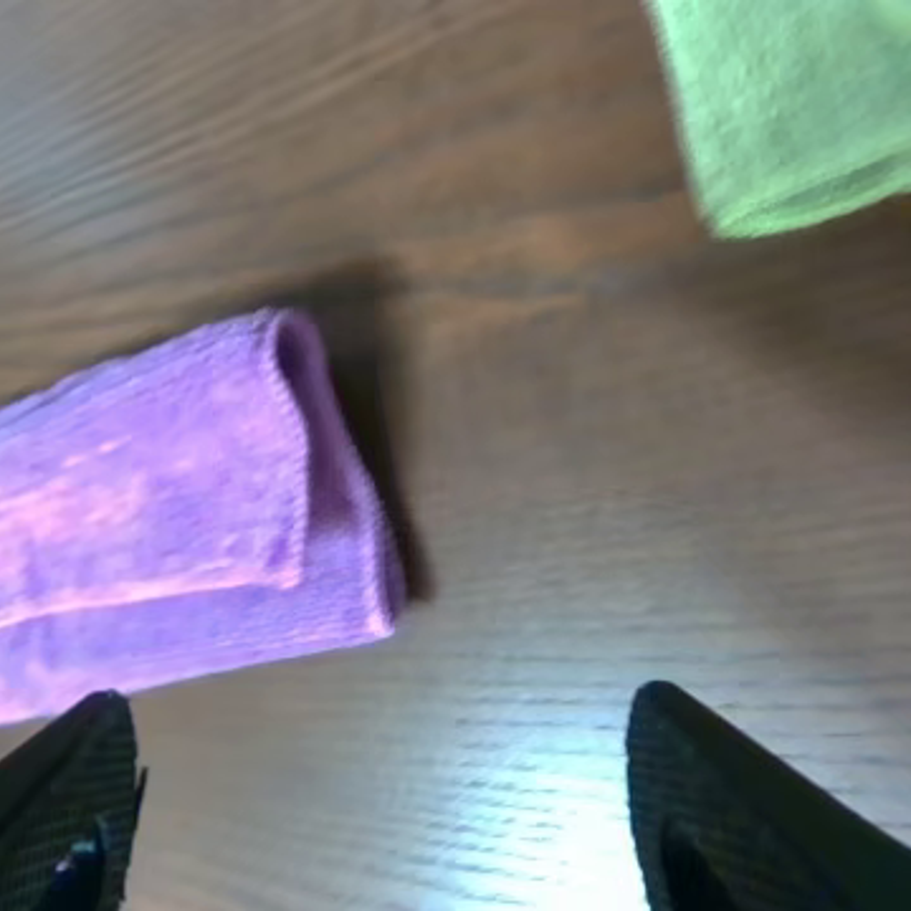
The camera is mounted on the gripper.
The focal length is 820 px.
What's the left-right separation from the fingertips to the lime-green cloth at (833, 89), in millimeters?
The TCP must translate sideways to align with the lime-green cloth at (833, 89), by 83 millimeters right.
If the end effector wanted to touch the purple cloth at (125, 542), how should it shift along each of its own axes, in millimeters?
In the end effector's own frame, reaching the purple cloth at (125, 542) takes a move of 75 millimeters left, 59 millimeters down and 146 millimeters forward.
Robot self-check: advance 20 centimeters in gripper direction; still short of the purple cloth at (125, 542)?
No.
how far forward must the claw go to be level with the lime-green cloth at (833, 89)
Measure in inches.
In the gripper's forward direction, the gap from the tips to the lime-green cloth at (833, 89) measures 3.5 inches.
